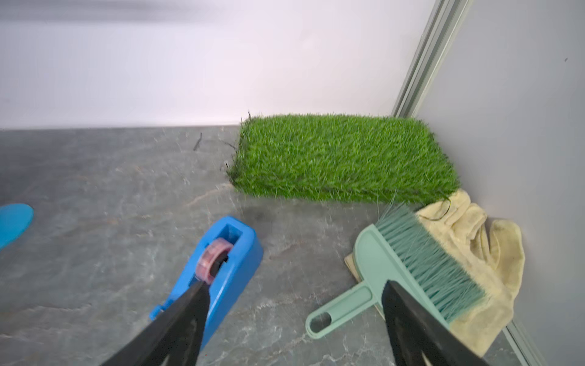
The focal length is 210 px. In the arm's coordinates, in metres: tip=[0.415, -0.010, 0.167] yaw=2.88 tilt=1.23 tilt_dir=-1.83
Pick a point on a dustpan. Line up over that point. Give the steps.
Dustpan: pixel (372, 262)
Where the gripper would land: (292, 346)
Offset right in the picture ~ 0.095 m
Offset up in the picture ~ 0.076 m
Picture right, in the arm's axes = (cos(yaw), sin(yaw)) = (cos(2.88), sin(2.88)) = (-0.966, 0.259)
Picture up, in the arm's axes = (-sin(yaw), cos(yaw)) = (-0.259, -0.966)
Move = offset right * picture right + offset up * picture up = 0.095 * (-0.966, 0.259) + 0.076 * (-0.259, -0.966) = (-0.111, -0.049) m
Goal = tip + move = (0.415, -0.010) + (-0.111, -0.049) = (0.304, -0.059) m
Distance to move = sqrt((-0.111)**2 + (-0.049)**2) = 0.121 m
Lined up before moving (within 0.02 m)? 0.121 >= 0.02, so no
